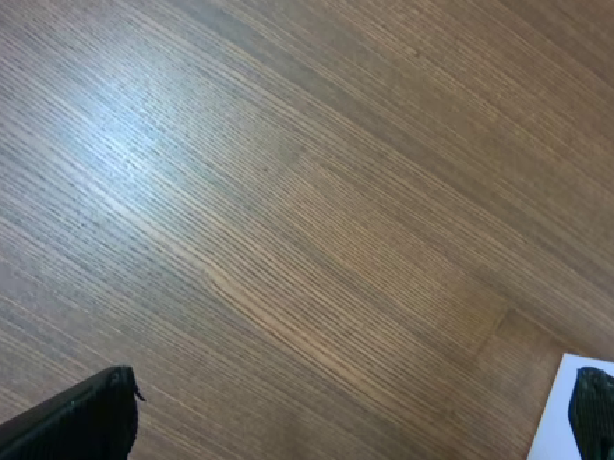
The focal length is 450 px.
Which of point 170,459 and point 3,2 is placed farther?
point 3,2

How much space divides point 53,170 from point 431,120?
22.6 centimetres

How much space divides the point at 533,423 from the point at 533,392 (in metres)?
0.02

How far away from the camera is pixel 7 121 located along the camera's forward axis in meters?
0.27

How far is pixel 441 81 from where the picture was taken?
0.30 meters

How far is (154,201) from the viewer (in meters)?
0.27

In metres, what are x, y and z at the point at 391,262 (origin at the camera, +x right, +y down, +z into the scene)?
(0.052, 0.020, 0.275)

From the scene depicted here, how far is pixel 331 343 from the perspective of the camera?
0.26 metres

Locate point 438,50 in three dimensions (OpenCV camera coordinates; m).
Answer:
(0.090, -0.123, 0.301)

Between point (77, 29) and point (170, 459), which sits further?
point (77, 29)

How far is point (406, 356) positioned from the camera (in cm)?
26.7

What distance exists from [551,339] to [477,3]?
0.783 feet

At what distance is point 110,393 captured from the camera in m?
0.09

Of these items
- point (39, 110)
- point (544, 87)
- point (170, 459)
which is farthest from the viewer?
point (544, 87)

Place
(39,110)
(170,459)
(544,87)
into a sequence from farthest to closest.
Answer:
(544,87) → (39,110) → (170,459)

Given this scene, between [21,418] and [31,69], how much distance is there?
0.25 metres

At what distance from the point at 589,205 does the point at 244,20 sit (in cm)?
26.2

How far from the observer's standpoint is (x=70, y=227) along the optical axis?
26.0 centimetres

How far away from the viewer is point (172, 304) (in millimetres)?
259

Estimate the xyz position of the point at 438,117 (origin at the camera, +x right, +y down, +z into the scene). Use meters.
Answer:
(0.088, -0.075, 0.293)

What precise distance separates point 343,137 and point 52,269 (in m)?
0.18

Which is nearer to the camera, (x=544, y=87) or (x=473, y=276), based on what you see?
(x=473, y=276)

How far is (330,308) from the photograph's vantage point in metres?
0.27
